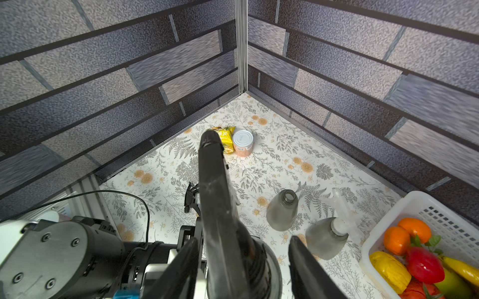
What's the left-right separation from the fingertips to the white nozzle at column 342, row 222? (in centimeters) Format: JSON Count right as positive.
Answer:
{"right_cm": 19}
What's the left-right separation from the fingertips to the open-necked bottle at column 282, row 212? (in centimeters) Format: JSON Count right as positive.
Answer:
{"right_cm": 9}
How far ahead of the fingertips is the open-necked bottle at column 282, row 212, measured along the gripper's pointing direction? (in centimeters) Format: JSON
Answer:
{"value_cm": 24}
Looking down the gripper's axis, how far ahead of the tips is the white nozzle at column 342, row 222? (in centimeters) Format: JSON
Answer:
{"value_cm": 17}
